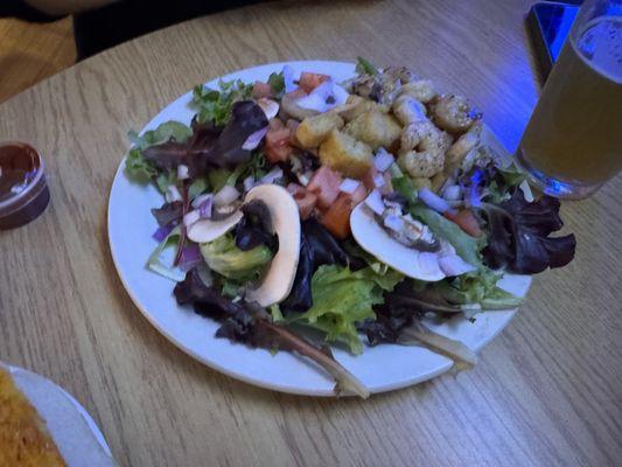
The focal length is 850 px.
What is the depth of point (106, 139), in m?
0.601
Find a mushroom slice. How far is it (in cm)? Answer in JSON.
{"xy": [286, 244], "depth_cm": 49.4}
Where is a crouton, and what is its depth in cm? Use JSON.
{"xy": [375, 130], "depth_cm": 53.4}
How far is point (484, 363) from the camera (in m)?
0.504
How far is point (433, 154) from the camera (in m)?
0.526
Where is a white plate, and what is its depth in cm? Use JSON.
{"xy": [259, 360], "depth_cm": 46.8}
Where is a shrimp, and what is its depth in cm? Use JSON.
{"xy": [423, 150], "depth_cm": 53.1}
